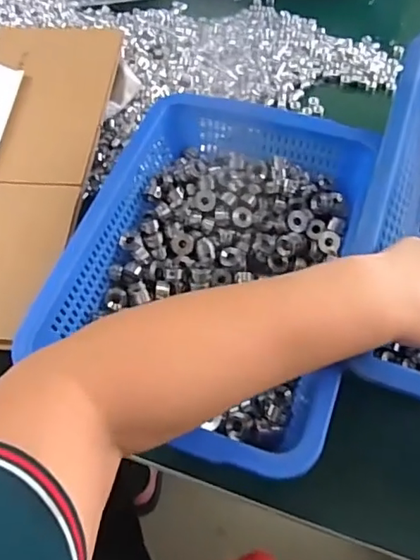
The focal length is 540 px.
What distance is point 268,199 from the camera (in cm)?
50.9

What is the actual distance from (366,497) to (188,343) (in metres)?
0.243

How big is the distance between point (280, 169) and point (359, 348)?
0.712 ft

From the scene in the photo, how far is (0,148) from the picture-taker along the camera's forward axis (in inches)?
21.48

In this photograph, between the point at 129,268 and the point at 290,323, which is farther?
the point at 129,268

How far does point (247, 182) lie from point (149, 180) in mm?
95

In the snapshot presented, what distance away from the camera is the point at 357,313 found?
0.340 meters

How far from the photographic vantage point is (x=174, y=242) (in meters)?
0.494

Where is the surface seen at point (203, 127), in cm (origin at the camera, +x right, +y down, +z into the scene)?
(-0.7, -15.5, 53.9)

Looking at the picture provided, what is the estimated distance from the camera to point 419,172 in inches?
21.85

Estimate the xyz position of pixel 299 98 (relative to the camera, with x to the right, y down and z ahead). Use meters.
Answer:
(0.107, -0.218, 0.635)

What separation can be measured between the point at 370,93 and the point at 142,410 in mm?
509

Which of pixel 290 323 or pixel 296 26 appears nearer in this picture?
pixel 290 323

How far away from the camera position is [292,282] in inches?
13.58

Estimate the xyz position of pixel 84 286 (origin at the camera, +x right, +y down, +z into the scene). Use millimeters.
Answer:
(-106, 4, 462)

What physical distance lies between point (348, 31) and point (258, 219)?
378 mm

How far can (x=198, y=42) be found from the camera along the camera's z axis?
2.204 ft

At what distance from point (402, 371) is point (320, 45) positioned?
464mm

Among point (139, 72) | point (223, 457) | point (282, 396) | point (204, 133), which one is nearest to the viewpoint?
point (223, 457)

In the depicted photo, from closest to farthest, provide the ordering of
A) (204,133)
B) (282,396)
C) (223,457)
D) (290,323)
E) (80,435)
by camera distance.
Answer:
1. (80,435)
2. (290,323)
3. (223,457)
4. (282,396)
5. (204,133)

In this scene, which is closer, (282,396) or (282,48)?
(282,396)

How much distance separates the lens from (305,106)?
631 mm

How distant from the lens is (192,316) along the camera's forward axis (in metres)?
0.318
